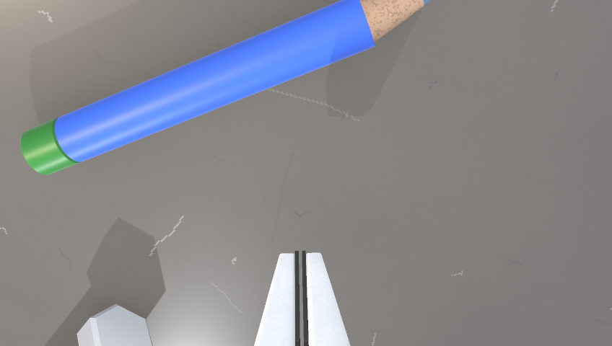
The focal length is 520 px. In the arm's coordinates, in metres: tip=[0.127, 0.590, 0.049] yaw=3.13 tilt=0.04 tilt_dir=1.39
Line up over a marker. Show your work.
Marker: at (213, 81)
Going straight down, the gripper lands at: (300, 221)
Offset right in the picture ~ -0.026 m
Offset up in the picture ~ 0.062 m
Picture right, in the arm's axes = (cos(yaw), sin(yaw)) = (cos(3.13), sin(3.13)) = (-1.000, 0.012)
Picture up, in the arm's axes = (-sin(yaw), cos(yaw)) = (-0.012, -1.000)
Move = offset right * picture right + offset up * picture up = -0.026 * (-1.000, 0.012) + 0.062 * (-0.012, -1.000) = (0.025, -0.062) m
New position = tip + move = (0.127, 0.590) + (0.025, -0.062) = (0.152, 0.528) m
Distance to move = sqrt(0.025**2 + (-0.062)**2) = 0.067 m
Lined up before moving (within 0.02 m)? 0.067 >= 0.02, so no
